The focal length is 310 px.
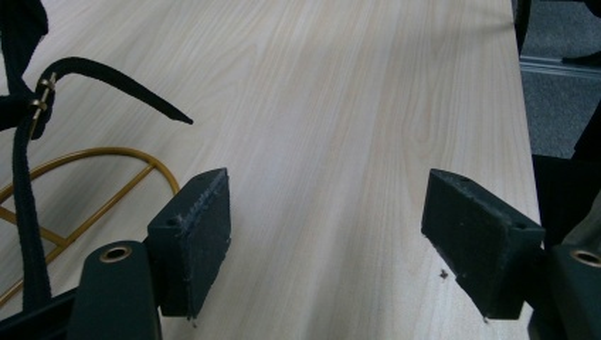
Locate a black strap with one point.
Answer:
(107, 80)

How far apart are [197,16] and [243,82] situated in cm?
13.6

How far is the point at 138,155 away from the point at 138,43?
0.533 feet

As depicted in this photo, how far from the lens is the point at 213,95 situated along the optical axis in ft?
0.883

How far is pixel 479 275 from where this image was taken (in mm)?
78

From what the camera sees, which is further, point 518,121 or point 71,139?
point 71,139

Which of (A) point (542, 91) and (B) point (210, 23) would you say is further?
(A) point (542, 91)

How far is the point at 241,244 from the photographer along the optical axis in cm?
19.0

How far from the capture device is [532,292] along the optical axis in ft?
0.231

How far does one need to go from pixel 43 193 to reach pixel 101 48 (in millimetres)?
181

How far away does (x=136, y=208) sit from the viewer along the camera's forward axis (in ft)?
0.692

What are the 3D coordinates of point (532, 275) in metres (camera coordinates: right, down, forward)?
(0.053, 0.024, 0.070)

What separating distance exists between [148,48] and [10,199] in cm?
18.4

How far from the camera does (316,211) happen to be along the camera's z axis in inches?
7.79

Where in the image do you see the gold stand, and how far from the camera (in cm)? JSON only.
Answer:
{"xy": [87, 186], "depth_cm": 22.6}

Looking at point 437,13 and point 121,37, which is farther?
point 121,37

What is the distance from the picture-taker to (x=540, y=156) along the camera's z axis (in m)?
0.404

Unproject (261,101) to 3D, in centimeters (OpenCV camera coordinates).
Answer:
(-3.3, -5.8, 25.9)

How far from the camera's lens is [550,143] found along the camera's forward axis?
97.9 cm
